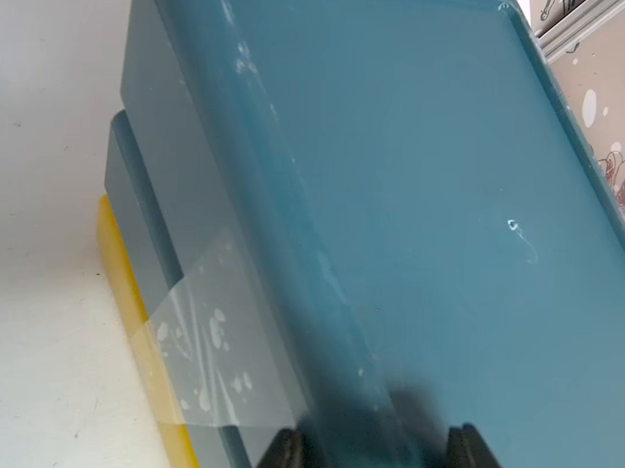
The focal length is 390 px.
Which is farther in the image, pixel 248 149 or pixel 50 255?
pixel 50 255

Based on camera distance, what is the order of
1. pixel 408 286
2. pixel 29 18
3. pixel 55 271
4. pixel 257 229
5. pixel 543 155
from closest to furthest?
pixel 257 229
pixel 408 286
pixel 543 155
pixel 55 271
pixel 29 18

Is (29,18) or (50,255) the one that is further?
(29,18)

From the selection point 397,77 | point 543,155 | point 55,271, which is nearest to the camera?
point 397,77

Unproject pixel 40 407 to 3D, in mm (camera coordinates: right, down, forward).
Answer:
(-146, 89, 250)

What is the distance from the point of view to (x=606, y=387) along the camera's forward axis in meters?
0.14

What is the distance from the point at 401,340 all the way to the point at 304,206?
41 mm

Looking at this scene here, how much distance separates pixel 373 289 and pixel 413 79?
0.08 m

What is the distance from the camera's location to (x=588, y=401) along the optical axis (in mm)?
128

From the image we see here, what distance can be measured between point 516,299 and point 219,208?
0.10 m

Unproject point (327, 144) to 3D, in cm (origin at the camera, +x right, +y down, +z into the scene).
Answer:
(0.5, -2.4, 11.1)

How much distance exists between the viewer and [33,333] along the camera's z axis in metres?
0.26

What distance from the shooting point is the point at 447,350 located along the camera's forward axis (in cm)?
10.6

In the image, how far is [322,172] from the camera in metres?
0.11

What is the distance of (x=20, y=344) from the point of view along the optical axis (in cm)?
25.5

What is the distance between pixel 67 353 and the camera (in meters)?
0.26

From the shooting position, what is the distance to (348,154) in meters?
0.11

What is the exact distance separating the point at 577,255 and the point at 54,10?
15.28 inches

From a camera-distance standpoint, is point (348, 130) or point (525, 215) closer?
point (348, 130)

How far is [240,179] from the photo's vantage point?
0.297 feet

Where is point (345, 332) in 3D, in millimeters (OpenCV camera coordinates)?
(7, 19, 82)

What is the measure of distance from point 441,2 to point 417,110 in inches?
2.73

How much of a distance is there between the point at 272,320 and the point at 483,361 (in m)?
0.07
